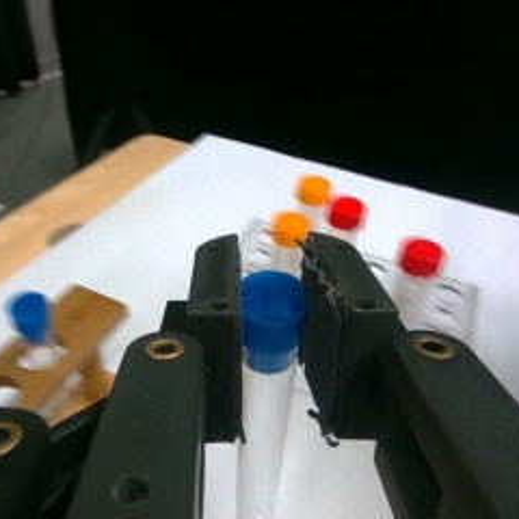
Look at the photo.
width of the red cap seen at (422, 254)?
The red cap seen at (422, 254) measures 0.018 meters across.
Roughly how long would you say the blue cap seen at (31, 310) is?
The longest side of the blue cap seen at (31, 310) is approximately 0.021 meters.
